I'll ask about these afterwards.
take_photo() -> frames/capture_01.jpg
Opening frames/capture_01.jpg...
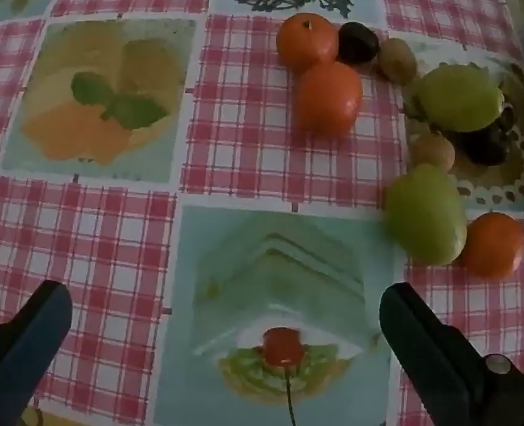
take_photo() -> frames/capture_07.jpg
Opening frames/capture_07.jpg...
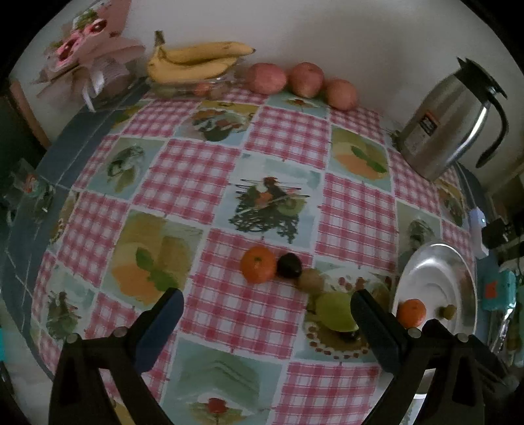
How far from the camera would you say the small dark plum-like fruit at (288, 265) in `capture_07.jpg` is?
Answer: 20.0 centimeters
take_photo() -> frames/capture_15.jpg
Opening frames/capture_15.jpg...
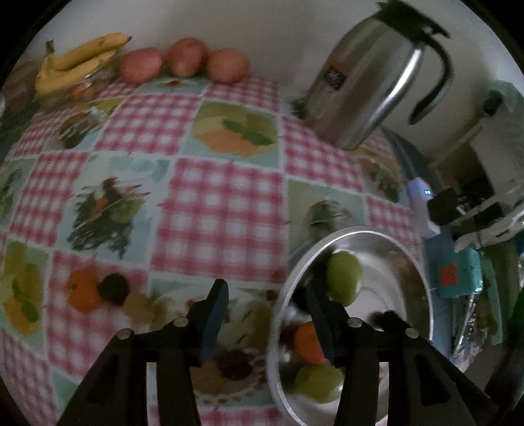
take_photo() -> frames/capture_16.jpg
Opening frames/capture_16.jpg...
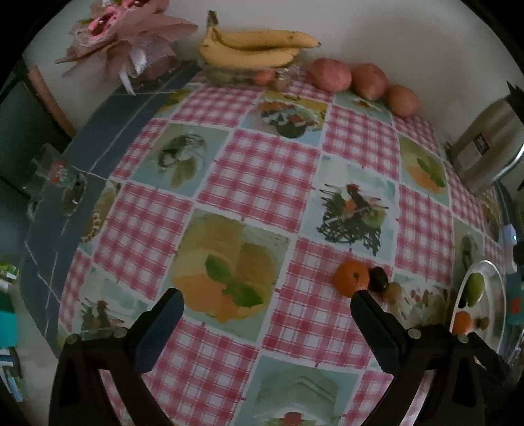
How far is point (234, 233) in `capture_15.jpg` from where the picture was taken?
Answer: 18.5 centimeters
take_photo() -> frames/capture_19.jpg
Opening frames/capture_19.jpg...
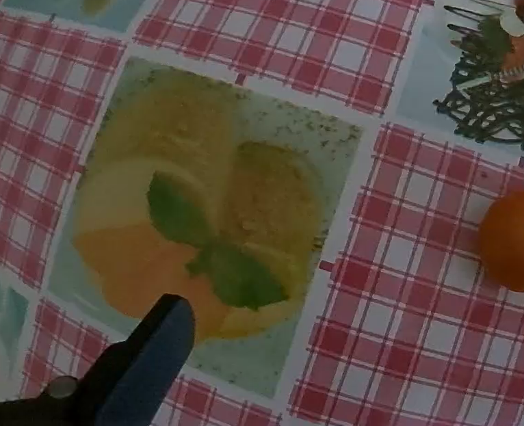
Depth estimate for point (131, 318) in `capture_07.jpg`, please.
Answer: 17.7 centimeters
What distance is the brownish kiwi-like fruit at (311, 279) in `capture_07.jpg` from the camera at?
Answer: 19.6 centimeters
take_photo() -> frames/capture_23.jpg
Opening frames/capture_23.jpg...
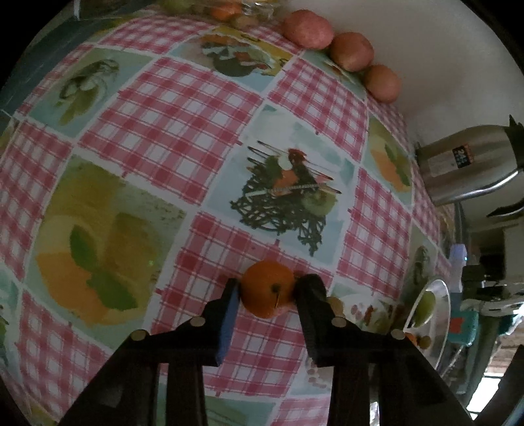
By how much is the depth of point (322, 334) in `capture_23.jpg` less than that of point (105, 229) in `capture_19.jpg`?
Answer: 10.4 centimeters
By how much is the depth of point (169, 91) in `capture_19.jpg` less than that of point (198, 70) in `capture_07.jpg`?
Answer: 8.8 centimeters
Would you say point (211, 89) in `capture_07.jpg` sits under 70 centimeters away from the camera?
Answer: yes
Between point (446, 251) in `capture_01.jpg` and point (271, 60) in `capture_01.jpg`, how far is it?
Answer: 14.7 centimeters
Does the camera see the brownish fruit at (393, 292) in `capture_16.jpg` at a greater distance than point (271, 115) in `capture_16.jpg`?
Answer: no
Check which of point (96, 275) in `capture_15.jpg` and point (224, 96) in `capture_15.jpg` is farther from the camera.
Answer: point (224, 96) in `capture_15.jpg`
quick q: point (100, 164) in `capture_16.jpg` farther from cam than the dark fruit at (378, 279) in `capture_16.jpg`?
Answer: yes
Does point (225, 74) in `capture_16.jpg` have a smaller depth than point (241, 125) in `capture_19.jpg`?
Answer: no
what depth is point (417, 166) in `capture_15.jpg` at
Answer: 38.4 centimeters
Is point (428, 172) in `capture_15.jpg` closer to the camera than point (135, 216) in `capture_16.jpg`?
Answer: no
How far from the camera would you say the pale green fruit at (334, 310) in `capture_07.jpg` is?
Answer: 17.2 centimeters
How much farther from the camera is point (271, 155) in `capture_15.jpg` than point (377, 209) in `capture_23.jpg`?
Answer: 3.1 centimeters
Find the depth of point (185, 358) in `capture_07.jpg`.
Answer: 16.9 centimeters
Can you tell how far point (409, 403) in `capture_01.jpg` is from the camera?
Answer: 16.7 centimeters
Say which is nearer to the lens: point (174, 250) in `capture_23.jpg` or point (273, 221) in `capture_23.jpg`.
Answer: point (174, 250) in `capture_23.jpg`
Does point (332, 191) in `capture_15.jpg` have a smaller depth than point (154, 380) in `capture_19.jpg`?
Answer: no
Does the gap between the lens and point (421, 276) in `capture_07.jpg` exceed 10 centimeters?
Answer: yes
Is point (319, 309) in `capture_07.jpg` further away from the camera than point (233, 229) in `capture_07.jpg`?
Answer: no
